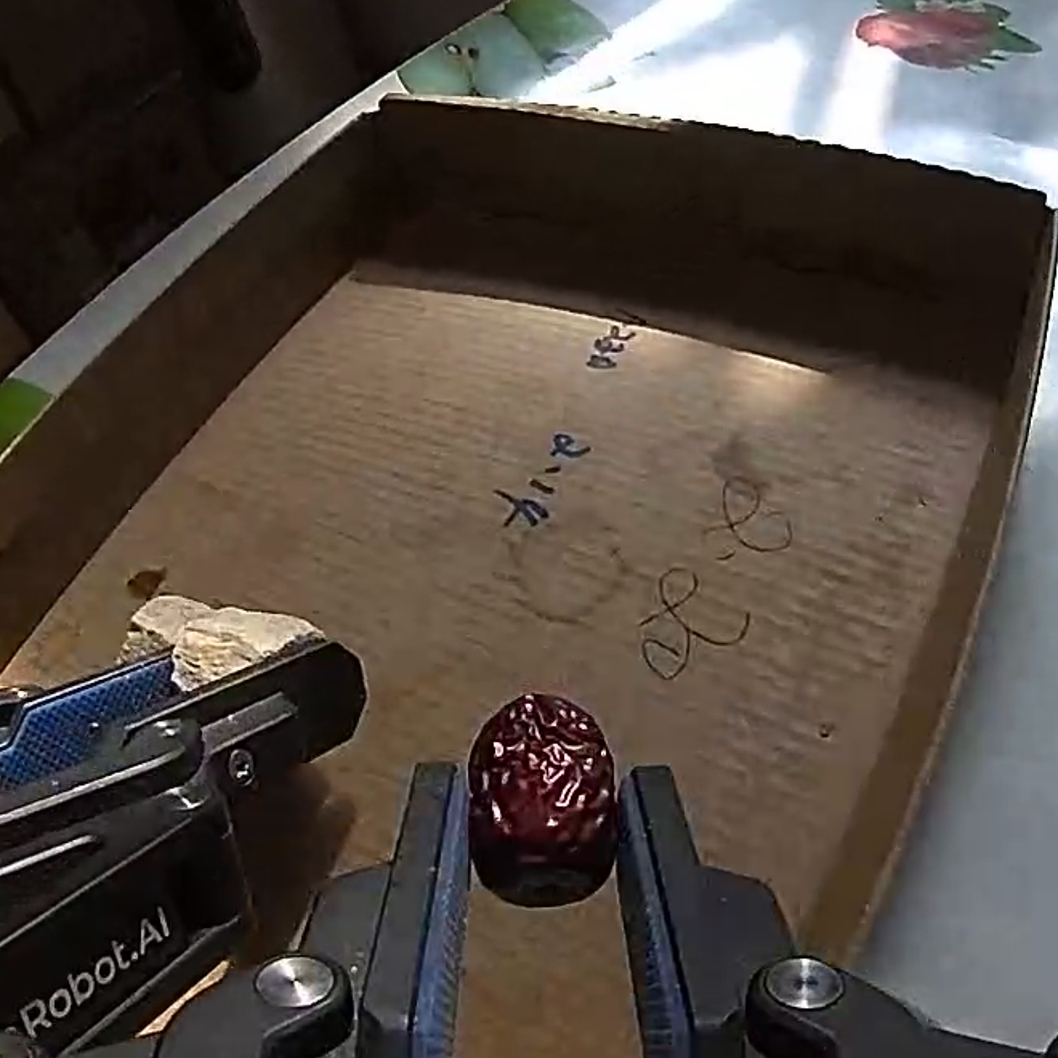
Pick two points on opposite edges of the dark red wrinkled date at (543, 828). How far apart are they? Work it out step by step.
Real size ≈ 2.8 cm
Edge pixels: (540, 693), (546, 907)
Apparent size = sqrt((546 - 540)^2 + (907 - 693)^2) = 214 px
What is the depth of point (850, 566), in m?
0.191
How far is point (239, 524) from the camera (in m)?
0.234
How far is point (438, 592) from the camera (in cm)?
20.8
